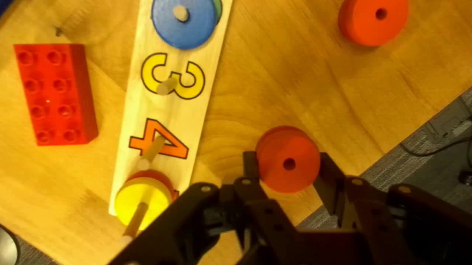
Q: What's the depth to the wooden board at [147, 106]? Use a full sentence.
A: The estimated depth of the wooden board at [147, 106] from the camera is 18.0 centimetres.
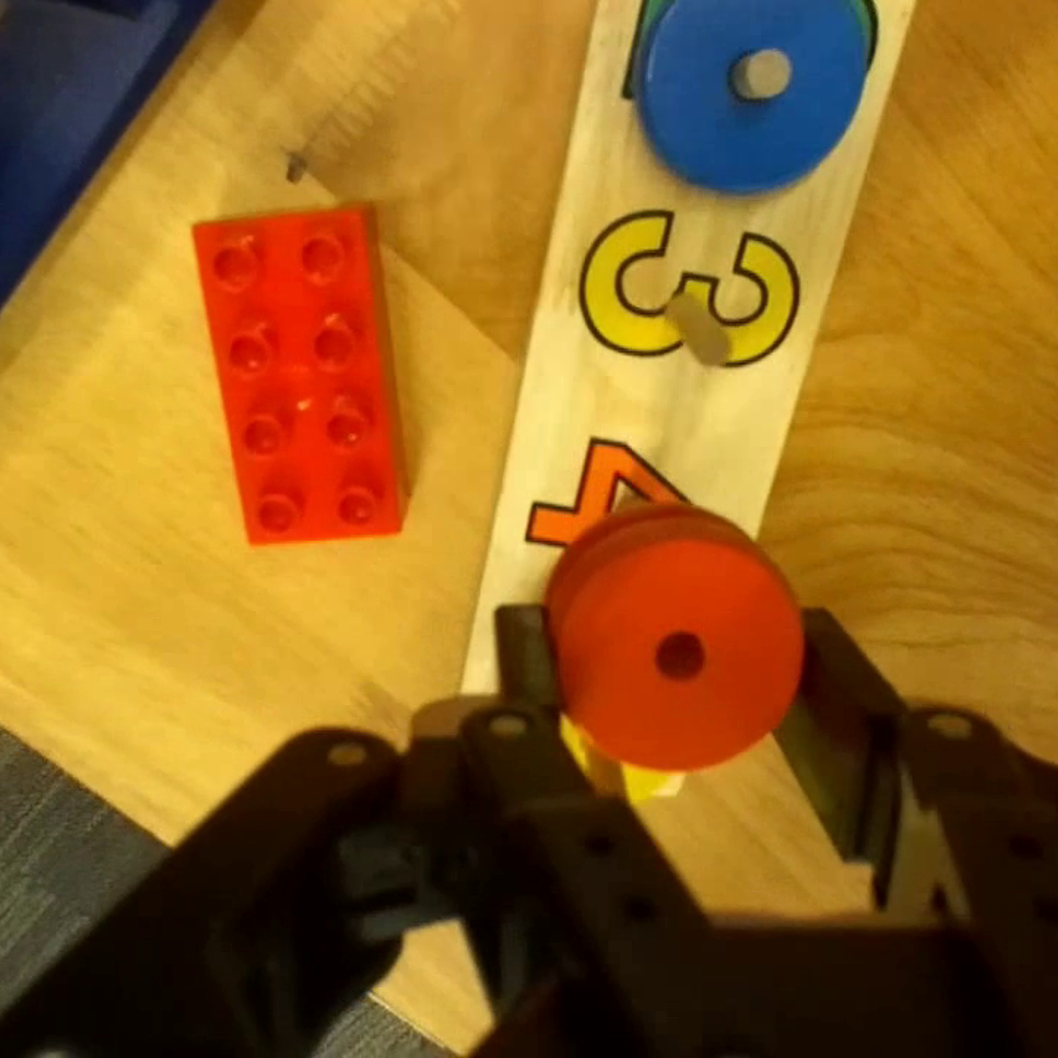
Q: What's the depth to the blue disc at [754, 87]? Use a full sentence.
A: The estimated depth of the blue disc at [754, 87] from the camera is 16.9 centimetres.
